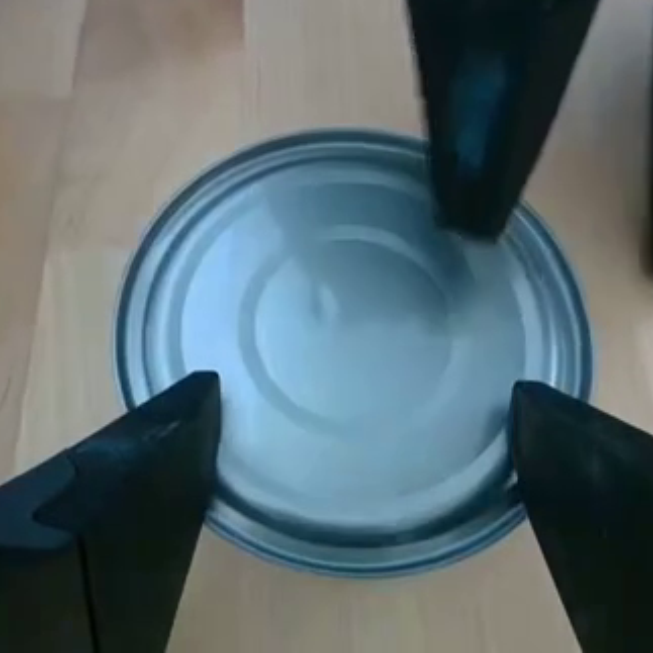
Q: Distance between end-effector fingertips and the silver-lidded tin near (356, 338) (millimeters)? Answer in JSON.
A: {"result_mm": 12}
